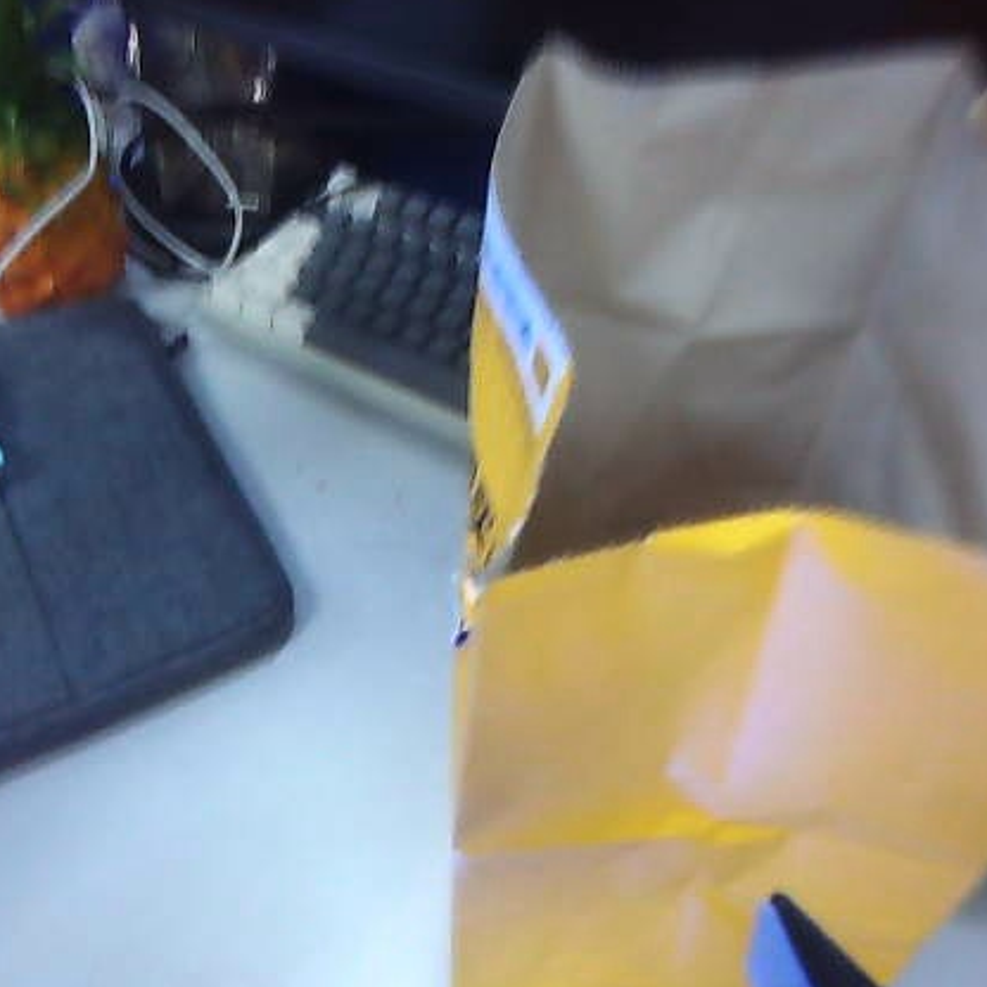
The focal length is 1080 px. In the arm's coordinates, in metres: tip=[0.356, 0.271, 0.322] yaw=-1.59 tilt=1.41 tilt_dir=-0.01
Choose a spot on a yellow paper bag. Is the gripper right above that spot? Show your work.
Yellow paper bag: at (822, 710)
Spot straight below the gripper: below the image
Error right in the image ~ 0.065 m
Error up in the image ~ 0.057 m
Image right, in the arm's axes = (cos(yaw), sin(yaw)) = (cos(-1.59), sin(-1.59)) = (-0.019, -1.000)
Image up, in the arm's axes = (-sin(yaw), cos(yaw)) = (1.000, -0.019)
Move = error right * image right + error up * image up = 0.065 * (-0.019, -1.000) + 0.057 * (1.000, -0.019) = (0.056, -0.066) m
Goal = tip + move = (0.356, 0.271) + (0.056, -0.066) = (0.412, 0.205) m
Length of the move = sqrt(0.056**2 + (-0.066)**2) = 0.087 m
Lined up (within 0.02 m)? 0.087 >= 0.02, so no
